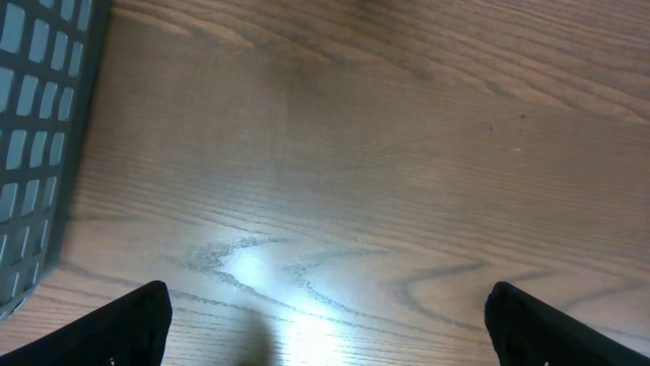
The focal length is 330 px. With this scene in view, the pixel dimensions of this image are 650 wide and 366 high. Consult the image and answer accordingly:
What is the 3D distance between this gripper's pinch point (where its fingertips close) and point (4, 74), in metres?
0.228

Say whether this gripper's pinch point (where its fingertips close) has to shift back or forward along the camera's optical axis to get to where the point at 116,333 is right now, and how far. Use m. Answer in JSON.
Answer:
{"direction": "back", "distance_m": 0.022}

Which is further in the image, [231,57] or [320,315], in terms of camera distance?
[320,315]

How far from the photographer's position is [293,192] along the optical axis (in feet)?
1.089

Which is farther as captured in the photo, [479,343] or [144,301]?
[479,343]

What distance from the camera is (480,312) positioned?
0.365 meters

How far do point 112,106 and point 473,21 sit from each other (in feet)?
1.199

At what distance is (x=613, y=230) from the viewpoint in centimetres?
37.4

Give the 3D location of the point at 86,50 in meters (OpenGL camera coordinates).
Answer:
(-0.196, 0.109, -0.265)

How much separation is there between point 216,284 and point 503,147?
0.331 m

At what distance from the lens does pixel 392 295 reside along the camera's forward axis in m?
0.353

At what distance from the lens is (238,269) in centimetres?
33.3

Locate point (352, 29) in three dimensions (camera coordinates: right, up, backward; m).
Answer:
(0.025, 0.151, -0.324)

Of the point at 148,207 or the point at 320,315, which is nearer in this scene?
the point at 148,207

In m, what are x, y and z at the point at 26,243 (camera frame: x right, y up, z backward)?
(-0.229, -0.045, -0.248)

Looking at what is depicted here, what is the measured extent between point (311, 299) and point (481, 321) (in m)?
0.194

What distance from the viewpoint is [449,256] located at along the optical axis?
14.01 inches

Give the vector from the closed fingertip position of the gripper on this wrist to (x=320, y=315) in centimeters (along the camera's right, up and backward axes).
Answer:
(-0.7, -10.5, -25.1)

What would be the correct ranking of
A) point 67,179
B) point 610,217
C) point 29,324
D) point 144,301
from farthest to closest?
point 610,217
point 29,324
point 67,179
point 144,301

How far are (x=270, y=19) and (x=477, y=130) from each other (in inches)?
9.37

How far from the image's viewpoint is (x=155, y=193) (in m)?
0.318

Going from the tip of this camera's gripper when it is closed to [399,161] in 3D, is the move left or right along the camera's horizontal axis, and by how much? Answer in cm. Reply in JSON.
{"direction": "right", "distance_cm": 7.5}

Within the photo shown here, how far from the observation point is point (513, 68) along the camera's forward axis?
1.131 ft

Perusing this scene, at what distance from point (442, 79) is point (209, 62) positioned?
9.12 inches

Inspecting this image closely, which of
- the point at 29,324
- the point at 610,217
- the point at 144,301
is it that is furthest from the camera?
the point at 610,217

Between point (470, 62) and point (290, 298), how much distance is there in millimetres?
307

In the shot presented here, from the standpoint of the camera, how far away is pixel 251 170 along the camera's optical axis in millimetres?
326
